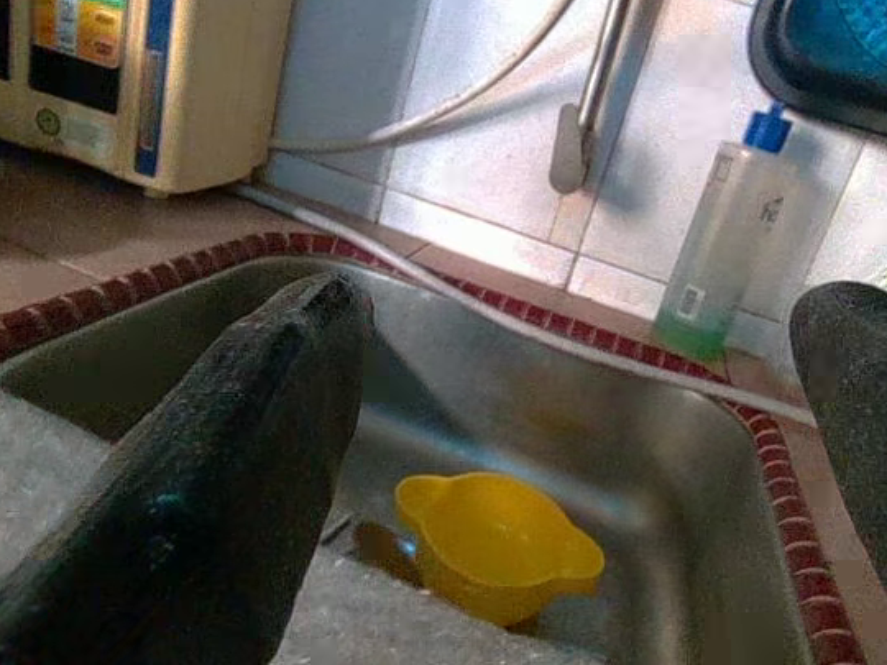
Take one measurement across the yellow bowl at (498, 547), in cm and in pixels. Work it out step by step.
Physical size ≈ 13.8 cm
Opposite edges: (398, 485), (574, 595)
Apparent size = √((574 - 398)² + (595 - 485)²) = 208 px
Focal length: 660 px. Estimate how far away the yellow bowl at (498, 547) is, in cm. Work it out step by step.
Depth = focal length · physical size / apparent size = 660 · 13.8 / 208 = 43.8 cm
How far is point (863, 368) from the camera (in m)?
0.085
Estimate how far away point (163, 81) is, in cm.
45.6
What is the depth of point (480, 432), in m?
0.561
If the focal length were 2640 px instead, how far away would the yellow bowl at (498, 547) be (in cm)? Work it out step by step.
Depth = focal length · physical size / apparent size = 2640 · 13.8 / 208 = 175.2 cm
